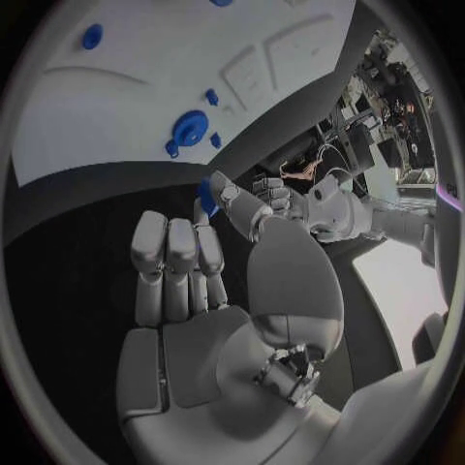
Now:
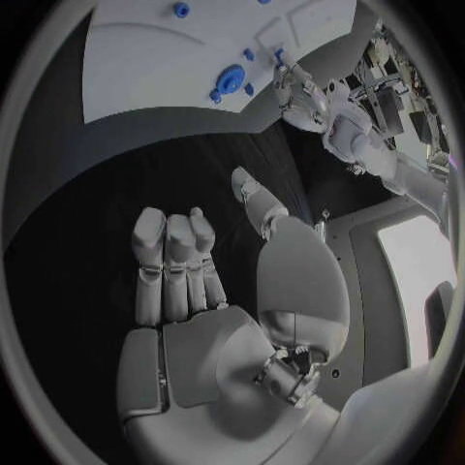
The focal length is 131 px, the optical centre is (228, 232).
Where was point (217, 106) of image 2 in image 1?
[177, 159]
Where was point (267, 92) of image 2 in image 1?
[238, 142]
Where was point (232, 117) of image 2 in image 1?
[199, 169]
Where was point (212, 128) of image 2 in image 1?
[177, 180]
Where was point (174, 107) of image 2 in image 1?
[126, 162]
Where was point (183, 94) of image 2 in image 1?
[134, 148]
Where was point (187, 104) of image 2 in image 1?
[140, 159]
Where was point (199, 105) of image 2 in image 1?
[155, 159]
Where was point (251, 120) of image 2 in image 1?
[221, 170]
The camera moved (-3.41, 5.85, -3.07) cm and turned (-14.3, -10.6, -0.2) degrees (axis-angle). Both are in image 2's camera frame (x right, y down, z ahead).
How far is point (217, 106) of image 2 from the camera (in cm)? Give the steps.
In image 1: (177, 159)
Lens distortion: too large to triangulate
Depth ≈ 26.7 cm
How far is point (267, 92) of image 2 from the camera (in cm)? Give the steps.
In image 1: (238, 142)
Lens distortion: too large to triangulate
Depth ≈ 31.5 cm
